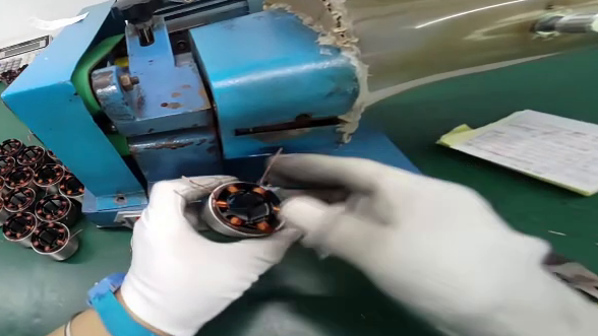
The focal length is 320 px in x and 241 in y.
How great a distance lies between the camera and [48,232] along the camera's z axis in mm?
280

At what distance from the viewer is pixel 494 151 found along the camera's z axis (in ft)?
1.45

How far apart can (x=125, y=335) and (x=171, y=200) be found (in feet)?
0.38

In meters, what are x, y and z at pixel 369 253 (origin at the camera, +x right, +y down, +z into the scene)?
(0.027, 0.051, 0.203)

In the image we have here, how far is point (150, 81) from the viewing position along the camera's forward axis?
24.0cm

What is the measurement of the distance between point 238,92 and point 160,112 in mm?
51

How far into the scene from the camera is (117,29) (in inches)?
10.97

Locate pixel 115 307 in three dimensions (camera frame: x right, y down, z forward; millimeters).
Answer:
(-103, 129, 208)

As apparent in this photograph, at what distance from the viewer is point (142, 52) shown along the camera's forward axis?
0.26 metres

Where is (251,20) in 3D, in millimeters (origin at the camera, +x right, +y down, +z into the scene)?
(-24, -154, 281)

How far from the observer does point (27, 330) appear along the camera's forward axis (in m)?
0.25

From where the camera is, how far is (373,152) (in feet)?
1.19

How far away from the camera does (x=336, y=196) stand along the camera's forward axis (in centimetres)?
28.7

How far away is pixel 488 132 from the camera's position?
46.1 centimetres

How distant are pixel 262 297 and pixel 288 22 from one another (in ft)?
1.12

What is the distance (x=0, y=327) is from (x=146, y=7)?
0.43m
